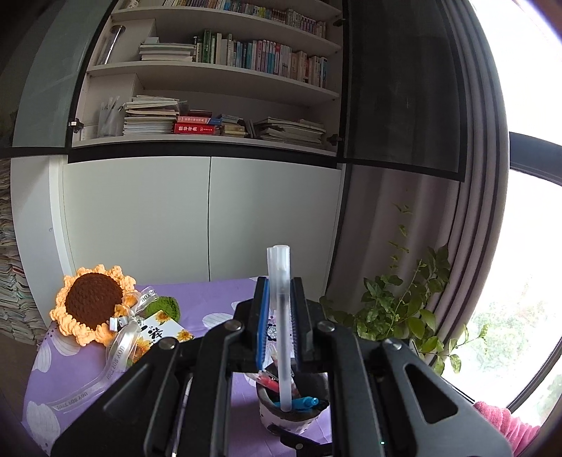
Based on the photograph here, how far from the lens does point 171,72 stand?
528 millimetres

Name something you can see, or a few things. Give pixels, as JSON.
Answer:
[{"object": "frosted pen", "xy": [281, 316]}]

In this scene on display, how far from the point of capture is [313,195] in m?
0.81

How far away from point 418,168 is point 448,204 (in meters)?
0.15

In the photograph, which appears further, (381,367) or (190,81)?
(190,81)

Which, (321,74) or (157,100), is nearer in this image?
(157,100)

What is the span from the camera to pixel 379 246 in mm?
771

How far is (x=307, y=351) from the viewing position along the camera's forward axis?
0.07 meters

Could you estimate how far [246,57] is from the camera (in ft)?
2.17

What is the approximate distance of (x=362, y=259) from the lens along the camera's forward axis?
2.788ft

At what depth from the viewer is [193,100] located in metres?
0.77

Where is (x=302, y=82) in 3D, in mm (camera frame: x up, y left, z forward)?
(564, -80, 687)

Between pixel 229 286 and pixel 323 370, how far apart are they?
1.507 feet

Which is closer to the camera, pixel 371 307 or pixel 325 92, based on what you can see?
pixel 371 307

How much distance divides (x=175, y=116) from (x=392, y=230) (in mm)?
842

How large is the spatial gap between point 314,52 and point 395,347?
3.698 feet

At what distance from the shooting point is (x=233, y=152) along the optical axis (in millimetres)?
649

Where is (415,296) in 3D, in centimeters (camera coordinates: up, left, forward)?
(-20.6, -41.0, 55.0)
